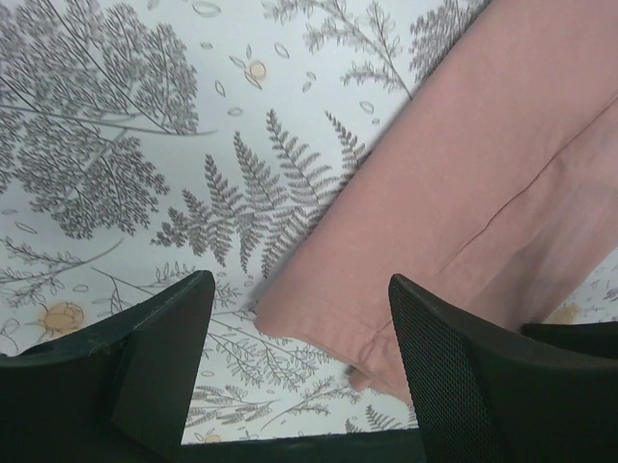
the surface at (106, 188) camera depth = 17.7 cm
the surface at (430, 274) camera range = 24.4 cm
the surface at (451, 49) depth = 18.9 cm
